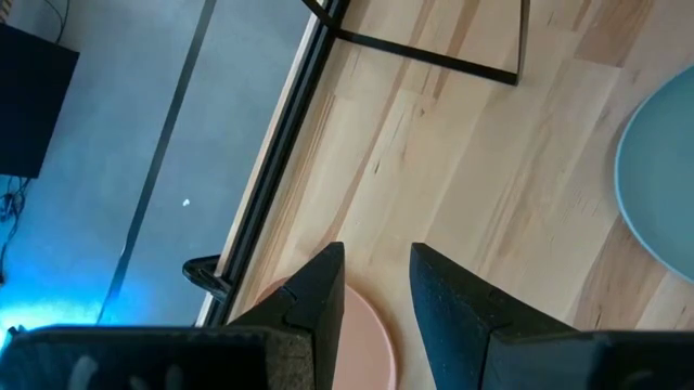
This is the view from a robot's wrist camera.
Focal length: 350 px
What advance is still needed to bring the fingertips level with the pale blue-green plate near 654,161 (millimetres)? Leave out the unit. 171
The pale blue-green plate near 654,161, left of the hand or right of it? right
